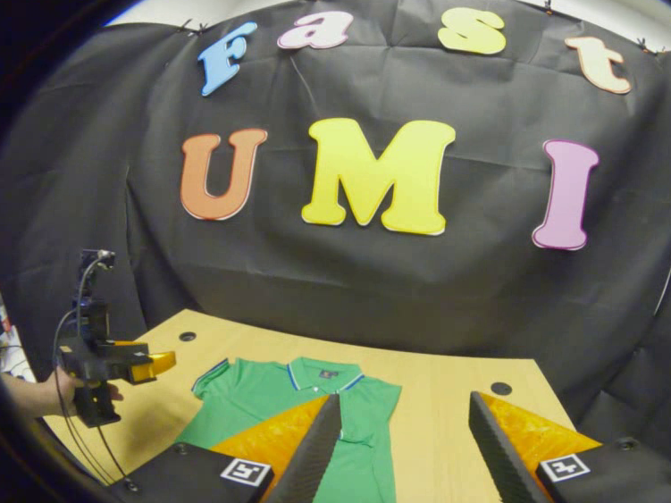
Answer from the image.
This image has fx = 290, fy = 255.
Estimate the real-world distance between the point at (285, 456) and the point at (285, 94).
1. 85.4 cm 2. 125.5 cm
1
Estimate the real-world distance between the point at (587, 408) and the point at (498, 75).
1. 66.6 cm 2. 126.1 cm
2
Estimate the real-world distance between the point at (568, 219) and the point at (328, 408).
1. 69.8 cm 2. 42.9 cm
1
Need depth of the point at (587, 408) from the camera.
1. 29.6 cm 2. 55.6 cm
2
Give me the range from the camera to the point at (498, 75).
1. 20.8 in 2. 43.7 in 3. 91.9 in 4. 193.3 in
1
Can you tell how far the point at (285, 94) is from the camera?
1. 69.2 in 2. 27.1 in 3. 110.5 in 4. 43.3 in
2
